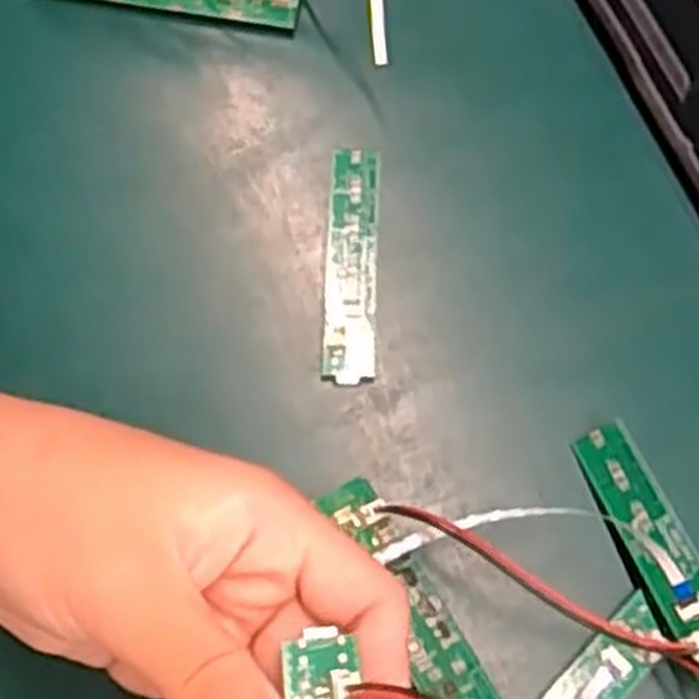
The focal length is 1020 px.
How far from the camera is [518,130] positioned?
14.75 inches

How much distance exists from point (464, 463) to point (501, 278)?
6.7cm

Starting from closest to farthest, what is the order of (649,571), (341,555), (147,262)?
(341,555)
(649,571)
(147,262)

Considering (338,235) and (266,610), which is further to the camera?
(338,235)

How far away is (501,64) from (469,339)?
4.38 inches

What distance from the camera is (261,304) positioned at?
34.3cm

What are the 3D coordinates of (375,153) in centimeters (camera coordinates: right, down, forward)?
(0.9, -6.9, 35.9)

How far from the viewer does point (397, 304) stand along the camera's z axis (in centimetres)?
34.4

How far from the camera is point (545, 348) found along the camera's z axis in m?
0.348

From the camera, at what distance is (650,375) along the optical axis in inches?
13.66

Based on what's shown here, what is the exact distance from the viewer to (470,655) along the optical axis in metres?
0.314

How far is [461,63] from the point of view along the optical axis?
0.380 meters

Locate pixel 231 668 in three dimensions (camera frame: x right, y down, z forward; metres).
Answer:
(-0.025, 0.066, 0.213)

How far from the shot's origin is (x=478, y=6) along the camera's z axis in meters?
0.388

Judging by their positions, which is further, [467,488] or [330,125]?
[330,125]

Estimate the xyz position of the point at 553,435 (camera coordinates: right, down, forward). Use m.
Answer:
(0.067, 0.028, 0.337)

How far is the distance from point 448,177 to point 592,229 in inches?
2.12

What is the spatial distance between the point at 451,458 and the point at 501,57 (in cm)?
15.6

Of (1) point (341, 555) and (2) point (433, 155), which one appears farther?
(2) point (433, 155)

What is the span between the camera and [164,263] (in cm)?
34.6

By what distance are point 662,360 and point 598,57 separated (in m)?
0.121

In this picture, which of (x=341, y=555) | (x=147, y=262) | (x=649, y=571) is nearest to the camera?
(x=341, y=555)

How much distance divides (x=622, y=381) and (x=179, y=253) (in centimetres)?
15.6
